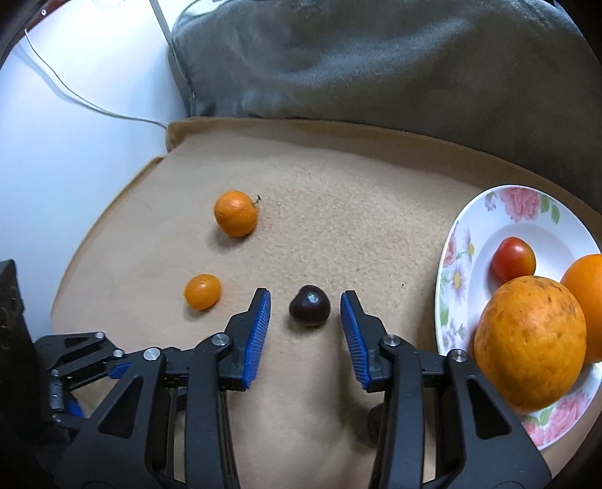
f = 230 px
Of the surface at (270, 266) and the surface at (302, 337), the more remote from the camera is the surface at (270, 266).
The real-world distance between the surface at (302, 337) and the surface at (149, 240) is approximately nineteen centimetres.
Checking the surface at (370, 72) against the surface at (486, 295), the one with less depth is the surface at (486, 295).
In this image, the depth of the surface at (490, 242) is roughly eleven centimetres.
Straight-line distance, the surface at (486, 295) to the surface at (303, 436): thirteen centimetres.
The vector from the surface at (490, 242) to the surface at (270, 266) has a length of fifteen centimetres.
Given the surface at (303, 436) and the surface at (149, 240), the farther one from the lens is the surface at (149, 240).
